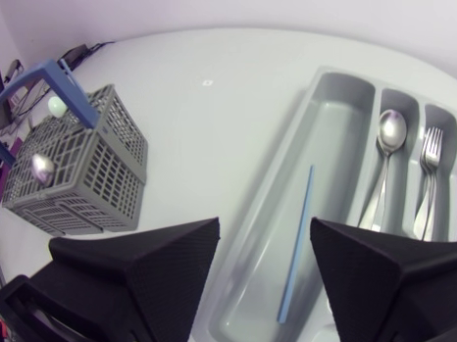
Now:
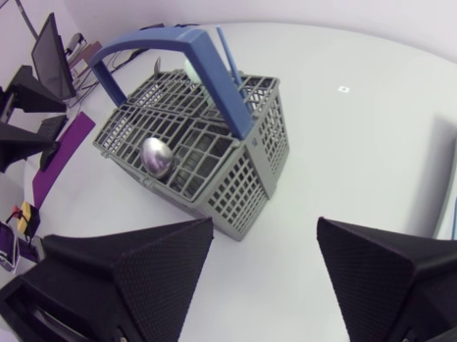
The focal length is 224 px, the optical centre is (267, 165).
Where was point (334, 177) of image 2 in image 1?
[178, 163]
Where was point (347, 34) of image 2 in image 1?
[231, 31]
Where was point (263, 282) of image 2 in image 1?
hidden
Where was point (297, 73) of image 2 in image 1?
[171, 76]
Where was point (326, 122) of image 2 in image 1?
[182, 115]
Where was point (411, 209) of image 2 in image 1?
[250, 183]
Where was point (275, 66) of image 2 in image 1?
[156, 73]
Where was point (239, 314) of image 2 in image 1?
hidden
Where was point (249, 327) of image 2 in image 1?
hidden
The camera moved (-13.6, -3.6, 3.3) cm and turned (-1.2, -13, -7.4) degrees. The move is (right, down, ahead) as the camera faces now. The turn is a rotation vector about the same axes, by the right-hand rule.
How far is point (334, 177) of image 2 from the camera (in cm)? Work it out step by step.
In image 1: (178, 163)
Lens distortion: too large to triangulate
Estimated depth: about 27.3 cm
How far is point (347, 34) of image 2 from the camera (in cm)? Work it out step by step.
In image 1: (231, 31)
Lens distortion: too large to triangulate
Estimated depth: about 47.4 cm
